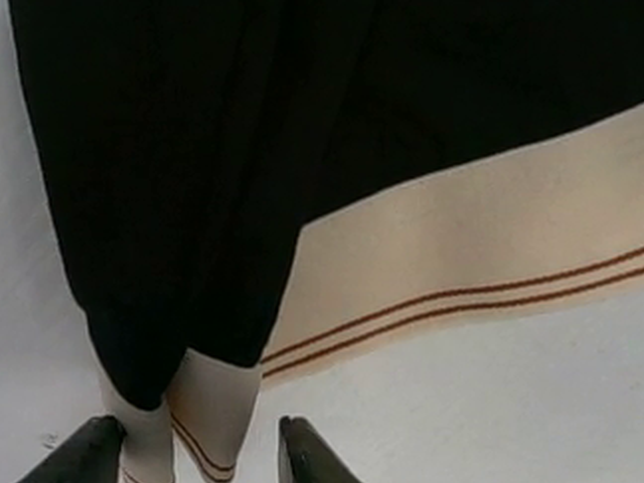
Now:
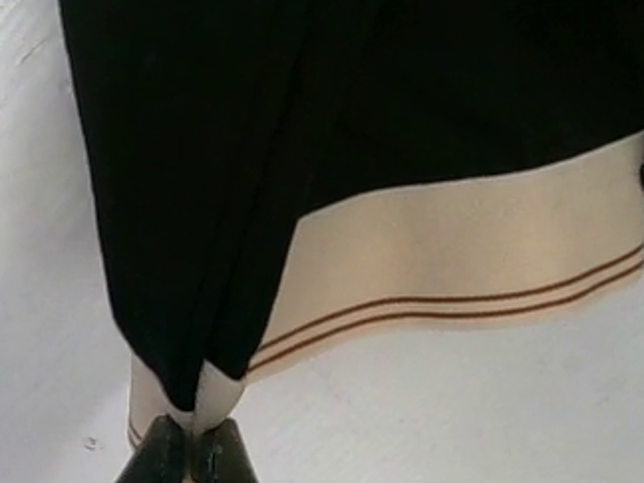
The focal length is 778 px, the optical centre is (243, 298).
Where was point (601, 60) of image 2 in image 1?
out of view
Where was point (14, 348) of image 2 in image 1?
out of view
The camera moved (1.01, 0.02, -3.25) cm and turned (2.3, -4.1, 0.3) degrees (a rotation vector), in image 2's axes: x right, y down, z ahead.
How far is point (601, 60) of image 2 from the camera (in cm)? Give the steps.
In image 1: out of view, so can't triangulate
Depth by eye ≈ 15.5 cm
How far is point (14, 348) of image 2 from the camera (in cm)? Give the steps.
In image 1: out of view, so can't triangulate
Depth by eye ≈ 18.9 cm
